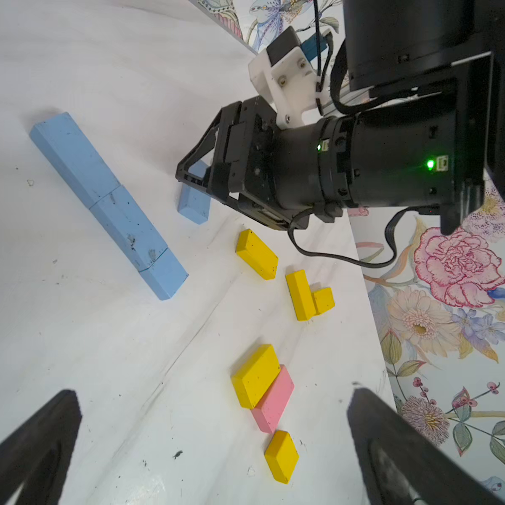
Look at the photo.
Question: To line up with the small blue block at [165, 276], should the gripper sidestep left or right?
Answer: left

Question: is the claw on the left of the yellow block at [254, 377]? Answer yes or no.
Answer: yes

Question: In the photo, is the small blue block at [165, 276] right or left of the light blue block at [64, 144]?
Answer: right

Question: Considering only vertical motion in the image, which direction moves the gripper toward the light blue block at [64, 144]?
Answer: up

